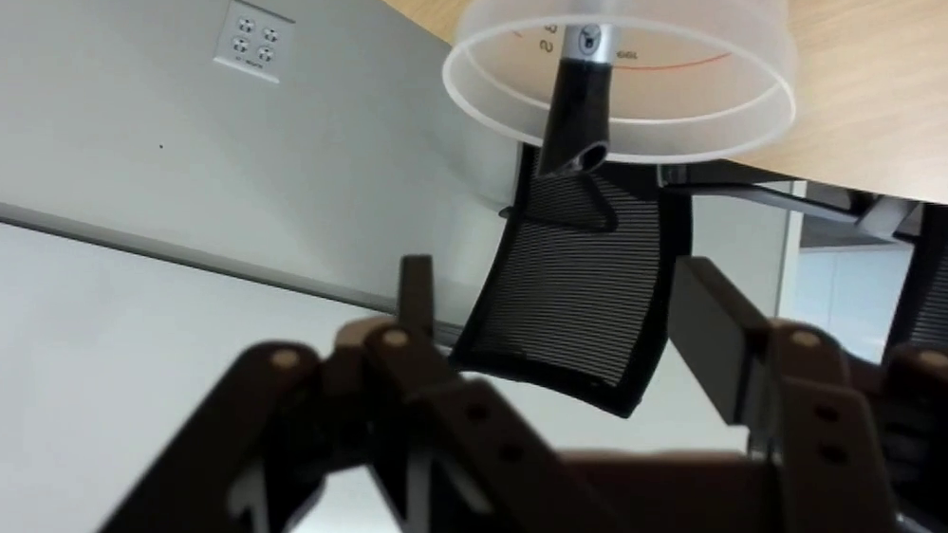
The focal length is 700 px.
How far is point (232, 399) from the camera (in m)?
0.105
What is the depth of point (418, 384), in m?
0.106
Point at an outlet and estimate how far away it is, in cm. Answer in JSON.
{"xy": [259, 33], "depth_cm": 124.5}
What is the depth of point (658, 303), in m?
0.960
